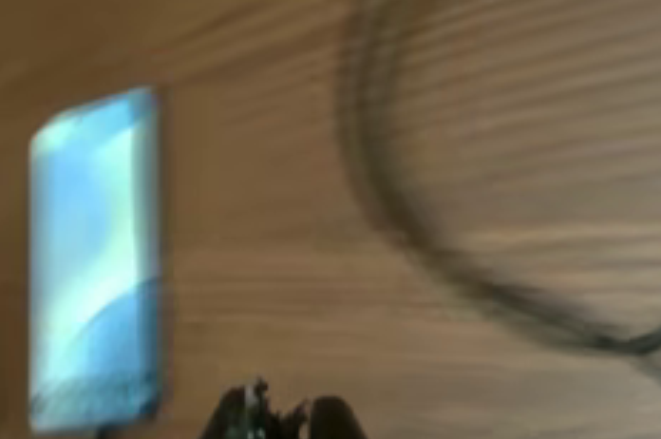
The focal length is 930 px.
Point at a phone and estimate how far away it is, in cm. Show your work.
Location: (98, 380)
Edges: (95, 104), (95, 429)
Apparent span = 429 - 104 = 325 px
Real span ≈ 15.9 cm
Distance from the camera = focal length · real span / apparent span = 930 · 15.9 / 325 = 45.5 cm
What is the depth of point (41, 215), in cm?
48.2
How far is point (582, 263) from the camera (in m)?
0.344
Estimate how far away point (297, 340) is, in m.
0.395
